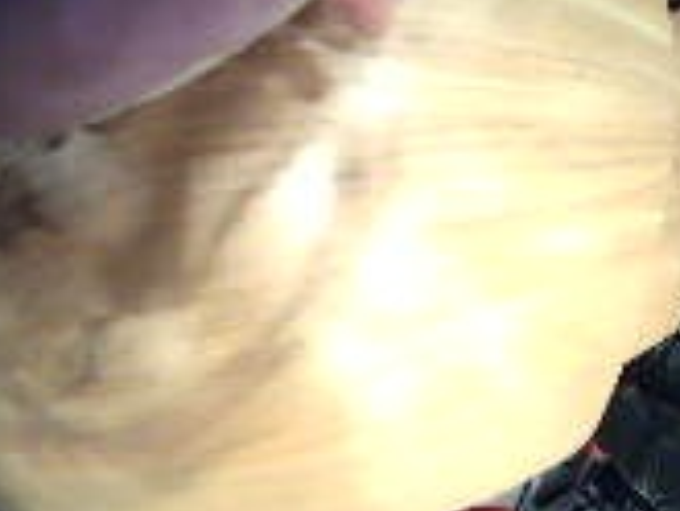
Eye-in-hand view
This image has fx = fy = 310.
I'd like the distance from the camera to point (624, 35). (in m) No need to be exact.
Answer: 0.08
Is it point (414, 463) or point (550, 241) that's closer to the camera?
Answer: point (550, 241)
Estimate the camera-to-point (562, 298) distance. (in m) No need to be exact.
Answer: 0.12
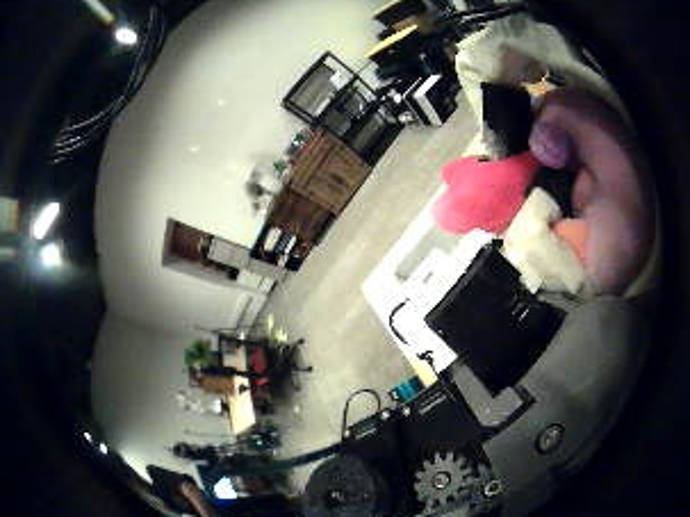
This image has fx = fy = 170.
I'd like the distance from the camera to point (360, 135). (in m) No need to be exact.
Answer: 2.24
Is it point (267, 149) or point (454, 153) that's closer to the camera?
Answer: point (454, 153)
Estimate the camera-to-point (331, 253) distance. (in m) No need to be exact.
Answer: 2.23
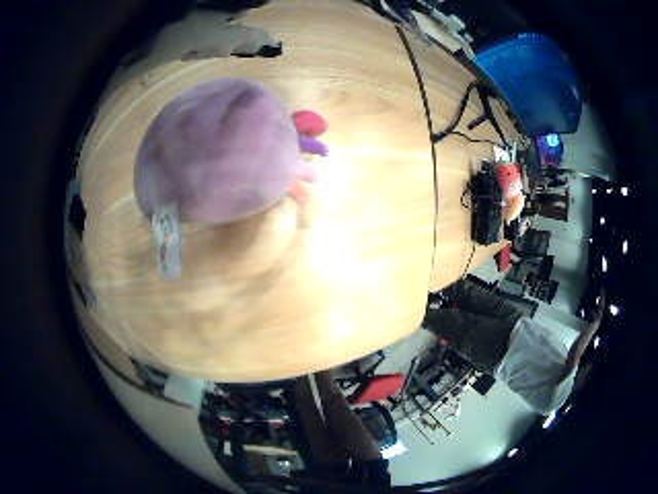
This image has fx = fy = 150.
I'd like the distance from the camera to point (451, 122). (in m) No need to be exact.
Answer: 0.27
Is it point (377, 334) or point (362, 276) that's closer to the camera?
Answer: point (362, 276)
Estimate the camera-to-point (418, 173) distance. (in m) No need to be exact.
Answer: 0.20
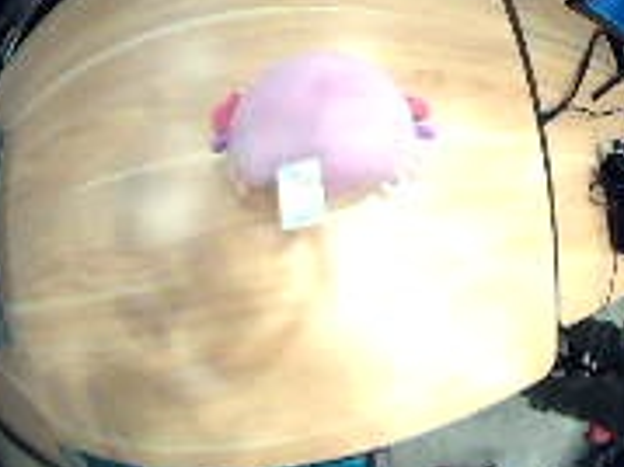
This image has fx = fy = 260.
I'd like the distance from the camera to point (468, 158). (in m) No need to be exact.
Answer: 0.23
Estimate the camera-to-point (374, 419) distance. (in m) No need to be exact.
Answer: 0.24
